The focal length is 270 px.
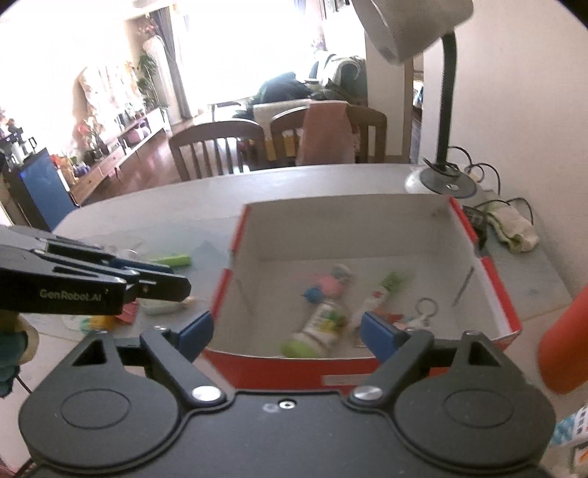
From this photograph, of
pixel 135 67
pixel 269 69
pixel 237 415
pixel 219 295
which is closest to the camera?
pixel 237 415

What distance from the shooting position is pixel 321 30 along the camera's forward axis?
326.9 centimetres

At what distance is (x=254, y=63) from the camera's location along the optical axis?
3678mm

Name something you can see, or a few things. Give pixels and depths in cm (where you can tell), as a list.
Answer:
- key ring (425, 306)
- green cap (300, 347): 25.3 cm

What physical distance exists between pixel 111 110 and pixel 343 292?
151.51 inches

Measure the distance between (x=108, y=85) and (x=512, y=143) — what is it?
4.027 metres

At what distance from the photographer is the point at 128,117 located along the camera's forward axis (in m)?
3.052

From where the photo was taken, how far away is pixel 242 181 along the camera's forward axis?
1.977 feet

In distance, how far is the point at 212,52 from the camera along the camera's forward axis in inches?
138.21

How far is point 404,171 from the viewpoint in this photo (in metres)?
0.554

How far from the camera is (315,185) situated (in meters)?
0.548

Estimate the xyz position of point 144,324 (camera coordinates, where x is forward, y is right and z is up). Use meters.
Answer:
(0.349, -0.211, -0.106)

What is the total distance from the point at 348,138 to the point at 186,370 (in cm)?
102.3

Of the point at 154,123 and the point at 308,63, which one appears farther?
the point at 154,123

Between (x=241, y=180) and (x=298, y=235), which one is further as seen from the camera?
(x=241, y=180)

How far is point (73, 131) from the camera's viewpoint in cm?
218.5

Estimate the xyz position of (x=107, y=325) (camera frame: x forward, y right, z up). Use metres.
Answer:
(0.327, -0.267, -0.108)

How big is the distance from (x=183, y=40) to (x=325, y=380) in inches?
200.08
